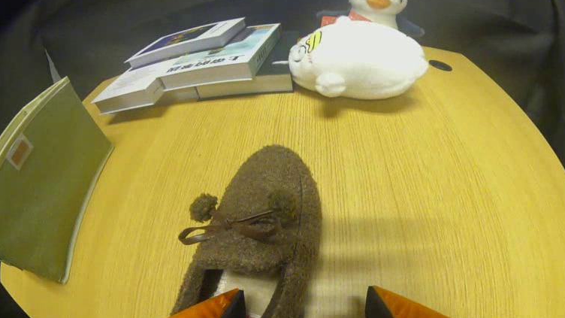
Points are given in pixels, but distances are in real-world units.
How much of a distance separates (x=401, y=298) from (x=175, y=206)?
0.819 ft

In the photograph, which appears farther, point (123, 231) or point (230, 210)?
point (123, 231)

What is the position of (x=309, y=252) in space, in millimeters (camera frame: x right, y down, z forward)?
(18, 73, 156)

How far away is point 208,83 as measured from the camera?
0.36 metres

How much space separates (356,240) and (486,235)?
14.4cm

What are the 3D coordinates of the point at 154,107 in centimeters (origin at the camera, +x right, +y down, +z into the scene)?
(-24.2, -12.2, 41.7)

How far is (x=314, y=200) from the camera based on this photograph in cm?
18.7

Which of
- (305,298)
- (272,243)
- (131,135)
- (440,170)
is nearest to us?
(272,243)

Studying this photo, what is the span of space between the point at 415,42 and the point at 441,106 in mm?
119

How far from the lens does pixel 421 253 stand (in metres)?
0.18

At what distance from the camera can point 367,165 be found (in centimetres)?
25.7

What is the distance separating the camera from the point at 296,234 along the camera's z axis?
155 millimetres

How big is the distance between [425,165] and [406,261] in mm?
128

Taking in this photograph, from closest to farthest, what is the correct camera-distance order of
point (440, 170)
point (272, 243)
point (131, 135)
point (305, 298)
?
point (272, 243), point (305, 298), point (440, 170), point (131, 135)

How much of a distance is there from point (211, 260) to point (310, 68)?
290 millimetres

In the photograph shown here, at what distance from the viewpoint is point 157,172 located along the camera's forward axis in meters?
0.30

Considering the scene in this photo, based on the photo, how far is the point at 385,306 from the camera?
98 mm

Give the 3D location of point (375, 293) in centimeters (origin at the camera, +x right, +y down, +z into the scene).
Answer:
(5.4, 8.9, 11.6)

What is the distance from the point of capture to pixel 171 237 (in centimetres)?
23.5

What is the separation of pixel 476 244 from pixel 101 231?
0.45 meters

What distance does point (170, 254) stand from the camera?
0.22m

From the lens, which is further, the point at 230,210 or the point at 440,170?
the point at 440,170
